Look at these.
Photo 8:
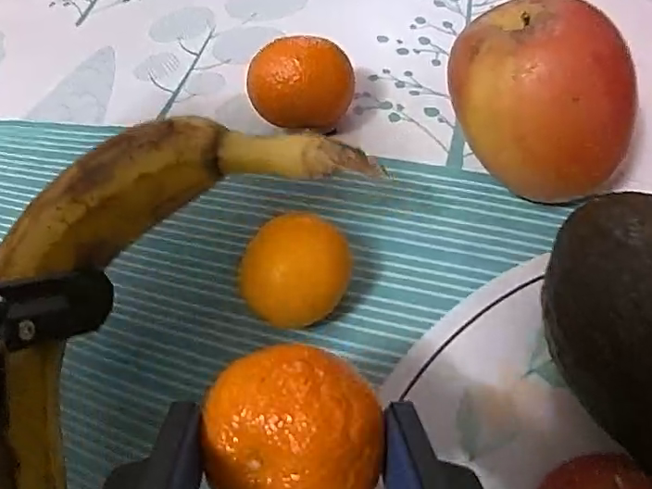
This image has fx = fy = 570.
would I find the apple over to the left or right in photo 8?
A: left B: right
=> B
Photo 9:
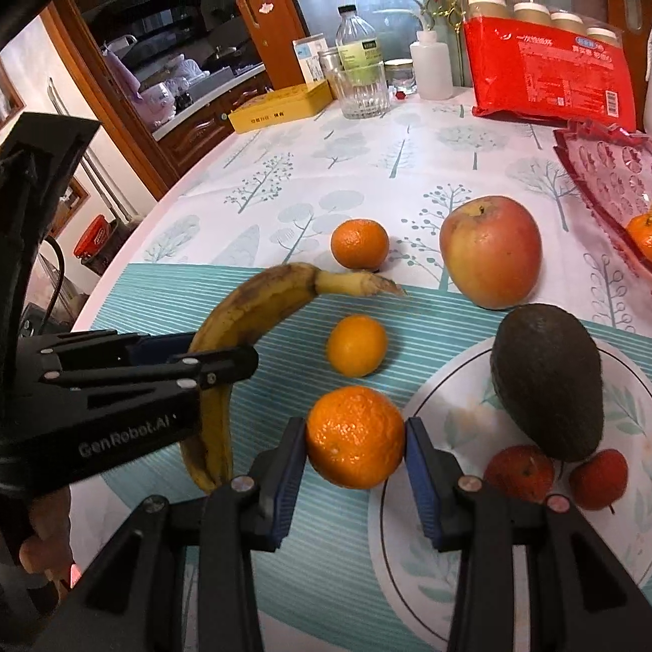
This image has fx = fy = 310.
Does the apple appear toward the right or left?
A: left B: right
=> B
